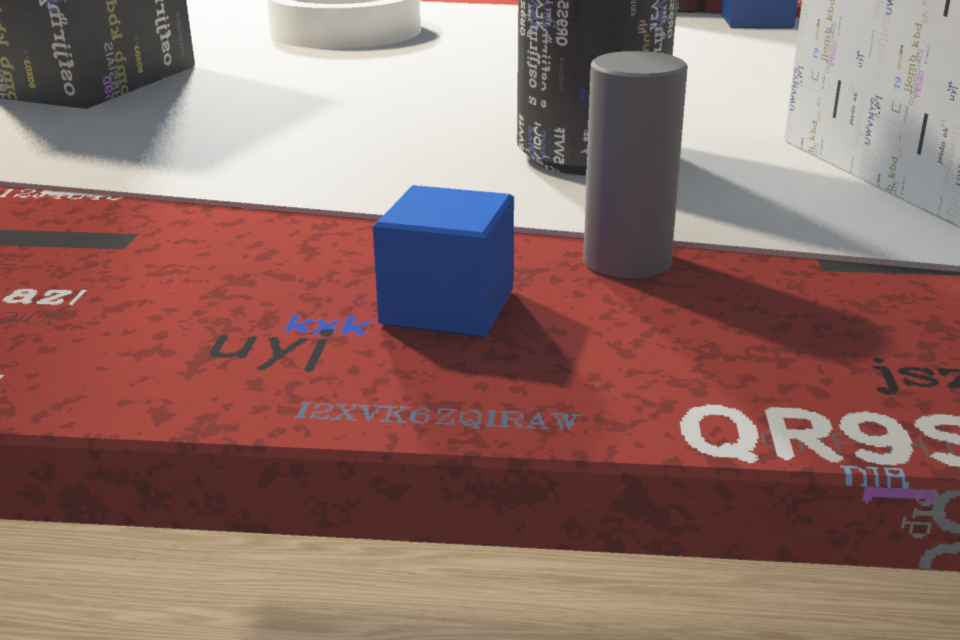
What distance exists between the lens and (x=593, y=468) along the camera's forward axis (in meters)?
0.256

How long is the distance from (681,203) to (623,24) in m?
0.071

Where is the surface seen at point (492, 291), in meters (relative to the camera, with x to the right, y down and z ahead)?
(0.004, -0.008, 0.312)

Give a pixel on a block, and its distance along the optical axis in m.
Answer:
(444, 260), 0.303 m

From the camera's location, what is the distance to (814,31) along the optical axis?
435 mm

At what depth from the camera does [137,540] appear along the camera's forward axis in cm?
136.9

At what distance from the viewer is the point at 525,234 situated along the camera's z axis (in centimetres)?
38.2

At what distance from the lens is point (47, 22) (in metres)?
0.507

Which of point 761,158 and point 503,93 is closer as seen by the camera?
point 761,158

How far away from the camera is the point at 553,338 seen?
312mm

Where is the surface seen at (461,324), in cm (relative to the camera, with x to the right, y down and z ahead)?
(-0.5, 0.1, 31.1)

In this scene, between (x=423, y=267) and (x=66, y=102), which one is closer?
(x=423, y=267)

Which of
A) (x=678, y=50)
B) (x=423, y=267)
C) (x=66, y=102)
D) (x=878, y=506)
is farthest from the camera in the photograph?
(x=678, y=50)

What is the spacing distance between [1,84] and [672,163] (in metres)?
0.371

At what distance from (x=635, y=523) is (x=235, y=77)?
1.313ft

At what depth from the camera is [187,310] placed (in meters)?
0.330

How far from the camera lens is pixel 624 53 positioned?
338 millimetres

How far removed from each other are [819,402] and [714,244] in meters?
0.101
